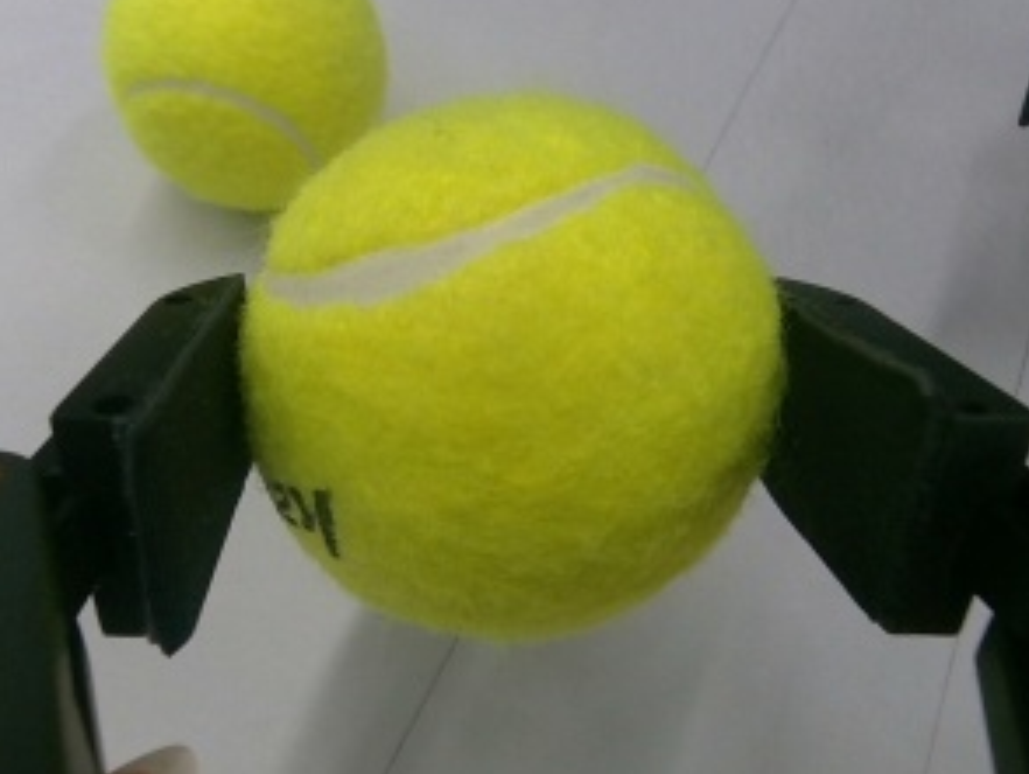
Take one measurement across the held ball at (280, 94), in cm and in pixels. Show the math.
Physical span ≈ 6.1 cm
Opposite edges: (113, 94), (383, 94)
Apparent span = 383 - 113 = 270 px
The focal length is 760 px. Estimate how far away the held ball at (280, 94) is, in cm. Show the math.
Depth = focal length × physical span / apparent span = 760 × 6.1 / 270 = 17.2 cm
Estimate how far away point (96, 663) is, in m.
0.152
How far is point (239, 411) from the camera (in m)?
0.101
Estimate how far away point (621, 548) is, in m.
0.087
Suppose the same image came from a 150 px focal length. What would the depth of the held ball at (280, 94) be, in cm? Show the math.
Depth = focal length × physical span / apparent span = 150 × 6.1 / 270 = 3.4 cm
